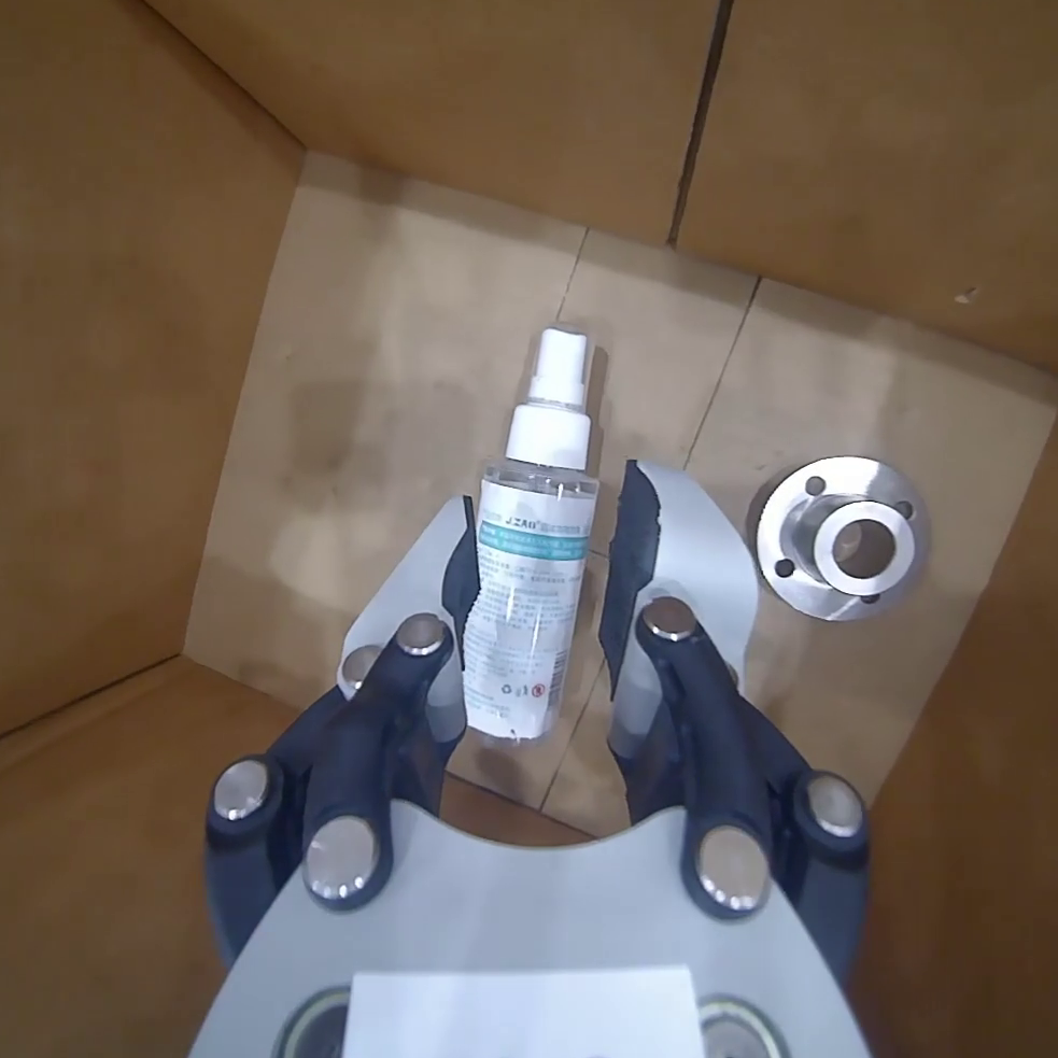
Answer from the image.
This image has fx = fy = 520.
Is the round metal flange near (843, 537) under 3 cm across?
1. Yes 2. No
2.
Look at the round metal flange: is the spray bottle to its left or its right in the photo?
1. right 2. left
2.
